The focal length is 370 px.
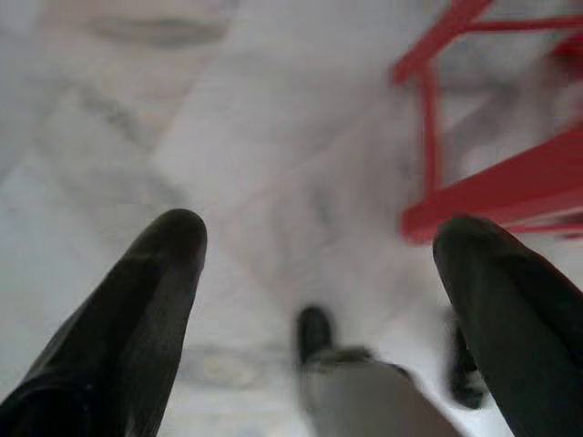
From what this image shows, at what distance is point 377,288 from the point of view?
64.2 cm

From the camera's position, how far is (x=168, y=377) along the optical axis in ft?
0.258

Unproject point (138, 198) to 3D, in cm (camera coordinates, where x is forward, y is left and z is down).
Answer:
(67.0, 28.2, -2.9)

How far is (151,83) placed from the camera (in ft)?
2.487

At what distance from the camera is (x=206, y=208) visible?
0.661m

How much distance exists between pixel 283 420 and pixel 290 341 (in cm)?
13.3

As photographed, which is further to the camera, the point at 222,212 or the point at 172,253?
the point at 222,212

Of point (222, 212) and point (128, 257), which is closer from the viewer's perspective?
point (128, 257)

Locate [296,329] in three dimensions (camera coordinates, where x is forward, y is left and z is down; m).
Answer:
(0.633, -0.006, 0.197)

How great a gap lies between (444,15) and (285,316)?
1.704 ft

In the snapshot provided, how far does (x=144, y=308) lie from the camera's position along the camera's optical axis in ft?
0.206

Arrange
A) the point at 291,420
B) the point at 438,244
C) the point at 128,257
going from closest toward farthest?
the point at 128,257 → the point at 438,244 → the point at 291,420

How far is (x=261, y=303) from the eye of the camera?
642 millimetres

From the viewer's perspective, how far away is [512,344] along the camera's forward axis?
7.0 centimetres

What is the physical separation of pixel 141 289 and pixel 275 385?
0.629 m

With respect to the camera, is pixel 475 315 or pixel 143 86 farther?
pixel 143 86

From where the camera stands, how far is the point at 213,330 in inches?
25.13

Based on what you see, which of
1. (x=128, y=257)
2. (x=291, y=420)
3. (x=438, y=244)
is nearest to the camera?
(x=128, y=257)

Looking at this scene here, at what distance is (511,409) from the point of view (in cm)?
7.1

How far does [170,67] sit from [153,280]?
2.635 ft

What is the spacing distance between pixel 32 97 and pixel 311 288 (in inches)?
28.49

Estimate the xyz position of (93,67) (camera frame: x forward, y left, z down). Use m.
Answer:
(0.796, 0.432, -0.318)

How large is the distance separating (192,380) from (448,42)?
66.6 centimetres
